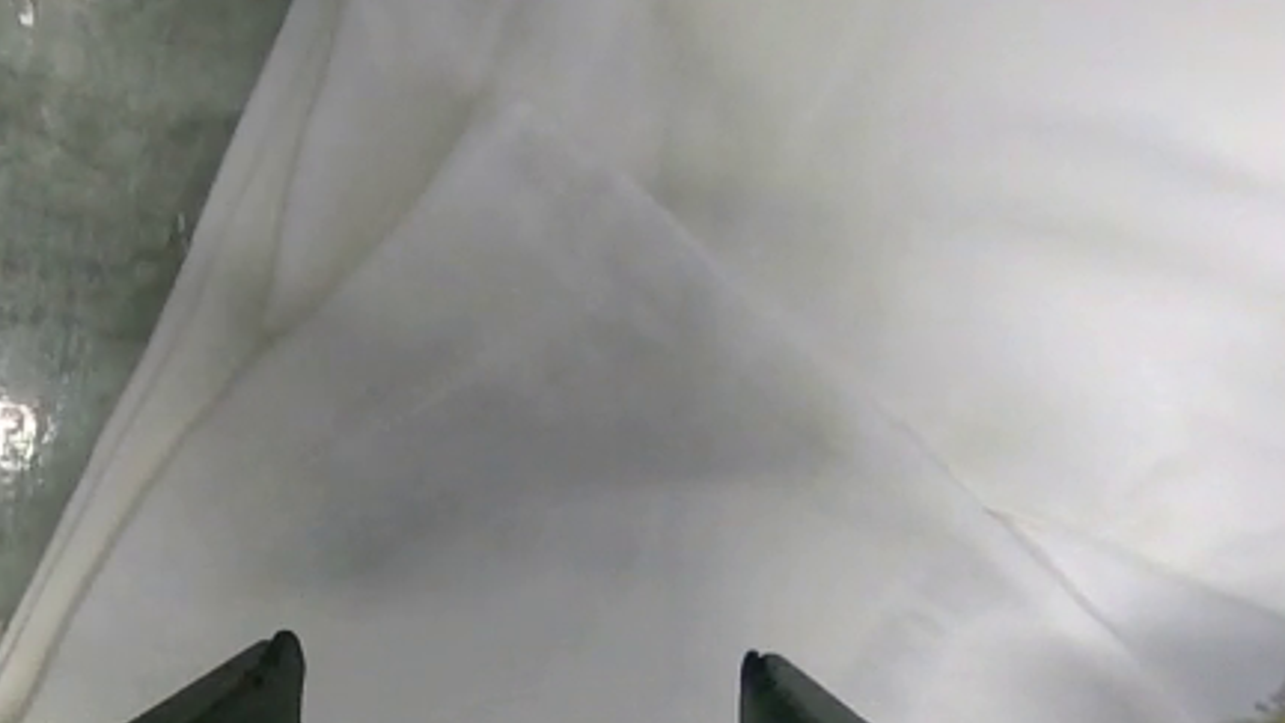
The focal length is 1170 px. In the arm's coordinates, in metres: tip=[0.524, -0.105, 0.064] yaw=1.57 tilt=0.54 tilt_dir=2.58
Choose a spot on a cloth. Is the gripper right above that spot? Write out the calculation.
Cloth: at (1060, 156)
Spot straight below the gripper: (444, 533)
Offset right in the picture ≈ 0.101 m
Offset up in the picture ≈ 0.057 m
Picture right, in the arm's axes = (cos(yaw), sin(yaw)) = (cos(1.57), sin(1.57)) = (0.001, 1.000)
Picture up, in the arm's axes = (-sin(yaw), cos(yaw)) = (-1.000, 0.001)
Move = offset right * picture right + offset up * picture up = 0.101 * (0.001, 1.000) + 0.057 * (-1.000, 0.001) = (-0.057, 0.101) m
Goal = tip + move = (0.524, -0.105) + (-0.057, 0.101) = (0.467, -0.004) m
Length of the move = sqrt((-0.057)^2 + 0.101^2) = 0.116 m
Lined up (within 0.02 m)? 0.116 >= 0.02, so no
